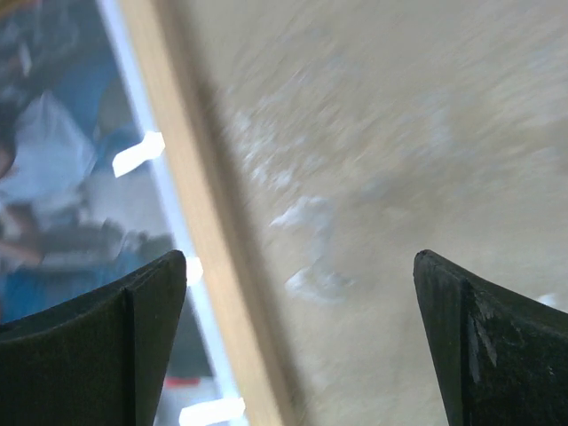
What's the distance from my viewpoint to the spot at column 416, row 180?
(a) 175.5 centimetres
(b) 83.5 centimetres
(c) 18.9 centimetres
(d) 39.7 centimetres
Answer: (c) 18.9 centimetres
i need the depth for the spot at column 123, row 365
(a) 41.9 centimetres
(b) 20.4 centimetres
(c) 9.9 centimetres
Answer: (c) 9.9 centimetres
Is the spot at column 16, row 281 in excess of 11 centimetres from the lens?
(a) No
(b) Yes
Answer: (b) Yes
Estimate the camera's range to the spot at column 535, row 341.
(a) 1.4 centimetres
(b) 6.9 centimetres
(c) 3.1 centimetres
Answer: (b) 6.9 centimetres
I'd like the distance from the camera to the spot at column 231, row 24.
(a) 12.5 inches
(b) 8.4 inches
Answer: (b) 8.4 inches
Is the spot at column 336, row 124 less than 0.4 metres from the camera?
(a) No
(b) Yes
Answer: (b) Yes
